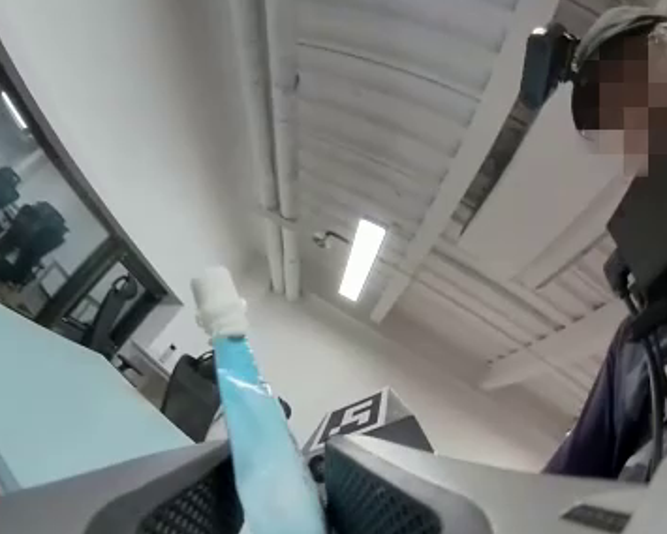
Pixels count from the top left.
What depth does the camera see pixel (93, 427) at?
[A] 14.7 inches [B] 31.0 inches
[A] 14.7 inches
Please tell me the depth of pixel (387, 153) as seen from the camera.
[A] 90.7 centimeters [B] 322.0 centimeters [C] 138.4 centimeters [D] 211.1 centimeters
[D] 211.1 centimeters
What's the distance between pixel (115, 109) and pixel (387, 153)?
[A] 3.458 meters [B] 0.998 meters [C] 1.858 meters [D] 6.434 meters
[C] 1.858 meters
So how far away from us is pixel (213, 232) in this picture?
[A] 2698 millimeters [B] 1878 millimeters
[A] 2698 millimeters
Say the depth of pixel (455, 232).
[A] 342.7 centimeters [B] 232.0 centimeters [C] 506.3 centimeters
[B] 232.0 centimeters
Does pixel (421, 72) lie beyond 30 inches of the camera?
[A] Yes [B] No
[A] Yes
